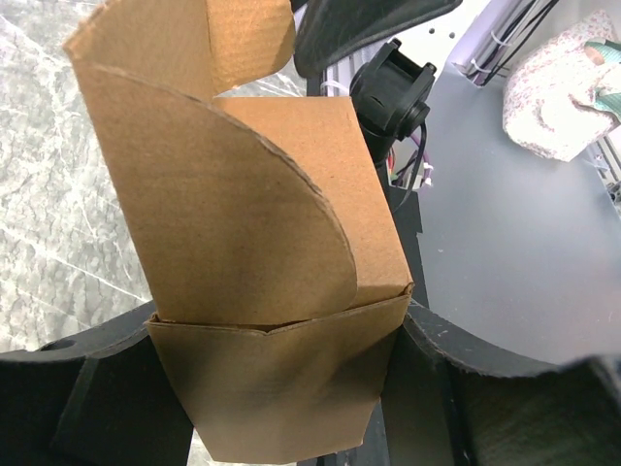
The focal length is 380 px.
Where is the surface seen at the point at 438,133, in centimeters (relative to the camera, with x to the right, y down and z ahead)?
(20.3, -16.0, 59.5)

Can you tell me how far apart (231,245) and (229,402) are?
6.0 cm

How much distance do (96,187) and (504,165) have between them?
576mm

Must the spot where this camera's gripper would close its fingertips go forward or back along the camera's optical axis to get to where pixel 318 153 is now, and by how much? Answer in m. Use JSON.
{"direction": "back", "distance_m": 0.026}

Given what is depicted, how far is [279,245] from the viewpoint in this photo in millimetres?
72

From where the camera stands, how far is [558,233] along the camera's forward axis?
55.4cm

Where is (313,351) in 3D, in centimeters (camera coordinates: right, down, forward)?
(0.1, 2.9, 9.5)

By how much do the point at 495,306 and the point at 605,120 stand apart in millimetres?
371

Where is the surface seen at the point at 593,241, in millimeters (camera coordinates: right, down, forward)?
(428, 9, 566)

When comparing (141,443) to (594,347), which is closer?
(141,443)

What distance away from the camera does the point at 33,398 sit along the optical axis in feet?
0.168

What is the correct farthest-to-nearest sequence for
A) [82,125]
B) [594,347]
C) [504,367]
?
[594,347], [82,125], [504,367]

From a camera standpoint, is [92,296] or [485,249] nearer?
[92,296]

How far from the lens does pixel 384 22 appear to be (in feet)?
0.522

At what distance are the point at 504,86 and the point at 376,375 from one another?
0.771 meters

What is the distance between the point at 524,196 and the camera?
575 mm

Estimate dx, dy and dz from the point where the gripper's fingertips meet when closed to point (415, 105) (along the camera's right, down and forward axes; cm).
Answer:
(12.0, -15.7, 25.5)

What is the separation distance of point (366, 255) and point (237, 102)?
0.090 meters

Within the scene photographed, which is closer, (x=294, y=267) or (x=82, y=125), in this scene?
(x=294, y=267)

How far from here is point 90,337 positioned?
0.267ft

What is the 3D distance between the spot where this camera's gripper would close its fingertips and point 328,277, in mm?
71

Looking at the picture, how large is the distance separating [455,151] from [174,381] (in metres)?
0.576

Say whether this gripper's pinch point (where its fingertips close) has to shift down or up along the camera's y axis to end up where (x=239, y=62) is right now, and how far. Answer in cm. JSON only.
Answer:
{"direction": "up", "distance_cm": 8.5}

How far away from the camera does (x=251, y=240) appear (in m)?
0.071

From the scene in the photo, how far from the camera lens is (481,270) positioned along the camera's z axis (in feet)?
1.570

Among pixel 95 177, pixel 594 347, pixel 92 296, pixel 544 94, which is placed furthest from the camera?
pixel 544 94

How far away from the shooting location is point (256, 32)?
14.2cm
